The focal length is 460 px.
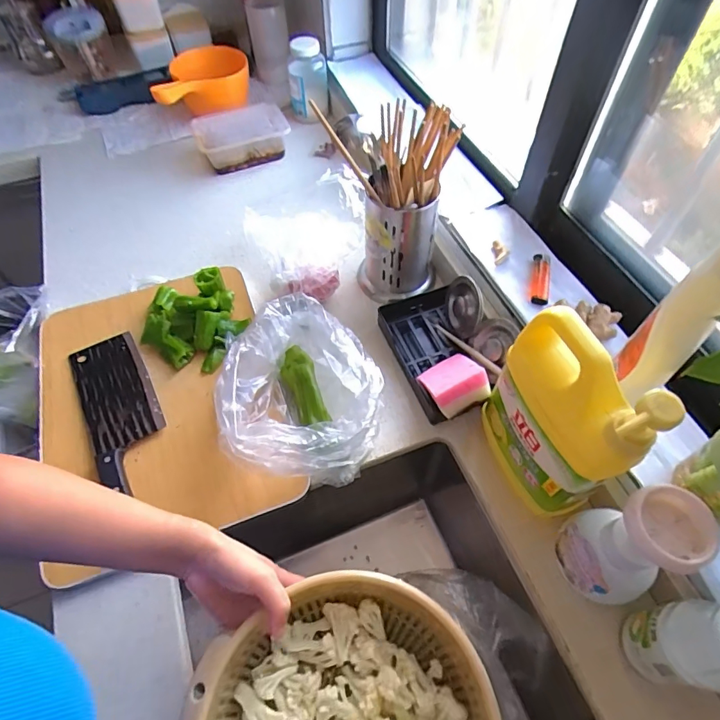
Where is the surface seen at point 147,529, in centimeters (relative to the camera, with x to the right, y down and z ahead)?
(-18.6, 14.8, 40.1)

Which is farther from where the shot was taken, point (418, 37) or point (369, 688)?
point (418, 37)

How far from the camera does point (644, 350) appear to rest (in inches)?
17.54

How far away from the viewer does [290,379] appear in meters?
0.59

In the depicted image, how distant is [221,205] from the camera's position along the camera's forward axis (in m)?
0.85

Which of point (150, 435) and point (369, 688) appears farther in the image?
point (150, 435)

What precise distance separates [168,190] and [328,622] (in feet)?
2.82

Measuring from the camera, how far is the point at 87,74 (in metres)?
1.02

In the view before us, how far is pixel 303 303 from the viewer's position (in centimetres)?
57.7

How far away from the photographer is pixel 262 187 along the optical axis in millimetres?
897

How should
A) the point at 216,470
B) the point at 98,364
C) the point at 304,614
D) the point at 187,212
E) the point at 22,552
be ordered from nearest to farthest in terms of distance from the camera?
1. the point at 22,552
2. the point at 304,614
3. the point at 216,470
4. the point at 98,364
5. the point at 187,212

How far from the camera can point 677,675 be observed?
0.38m

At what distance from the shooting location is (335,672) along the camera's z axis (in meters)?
0.42

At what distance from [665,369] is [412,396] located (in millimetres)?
290

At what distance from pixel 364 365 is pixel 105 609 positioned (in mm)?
372

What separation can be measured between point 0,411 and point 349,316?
54.1cm

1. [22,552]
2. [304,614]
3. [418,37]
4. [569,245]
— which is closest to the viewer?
[22,552]

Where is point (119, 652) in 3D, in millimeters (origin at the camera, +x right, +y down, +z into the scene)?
(-241, 294, 461)

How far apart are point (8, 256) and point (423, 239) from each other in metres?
0.98

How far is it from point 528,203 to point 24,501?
685 mm

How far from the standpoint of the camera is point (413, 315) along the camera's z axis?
0.67m

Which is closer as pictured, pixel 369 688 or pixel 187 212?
pixel 369 688

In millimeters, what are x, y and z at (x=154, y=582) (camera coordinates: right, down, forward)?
(-220, 240, 493)
